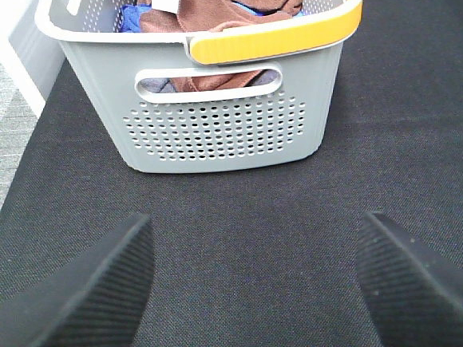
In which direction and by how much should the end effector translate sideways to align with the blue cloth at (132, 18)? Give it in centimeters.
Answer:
14.8 left
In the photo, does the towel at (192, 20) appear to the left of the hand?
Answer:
yes
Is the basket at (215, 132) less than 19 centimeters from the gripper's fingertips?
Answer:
no
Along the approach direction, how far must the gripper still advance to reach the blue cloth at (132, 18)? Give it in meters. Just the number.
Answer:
0.421
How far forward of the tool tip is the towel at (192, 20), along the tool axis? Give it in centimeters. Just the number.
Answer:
39.0
